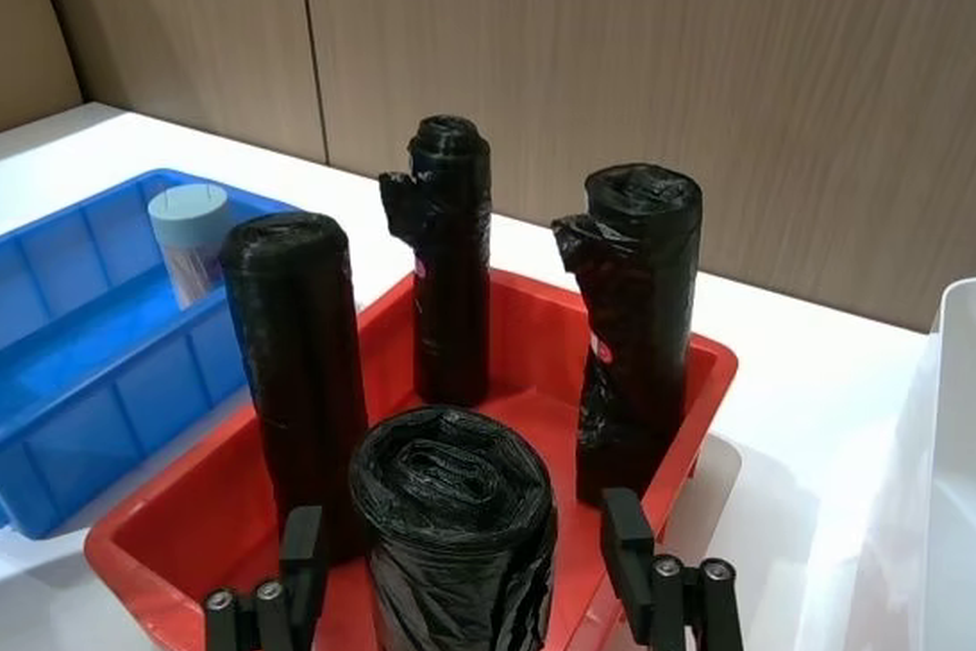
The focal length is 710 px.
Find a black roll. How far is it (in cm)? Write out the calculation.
Pixel: (451, 541)
Edge pixels: (369, 544), (557, 526)
Apparent span = sqrt((557 - 369)^2 + (544 - 526)^2) = 189 px
Actual span ≈ 4.1 cm
Distance from the camera = focal length * actual span / apparent span = 710 * 4.1 / 189 = 15.4 cm
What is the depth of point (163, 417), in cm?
37.7
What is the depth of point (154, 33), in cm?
74.1
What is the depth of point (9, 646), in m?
0.297
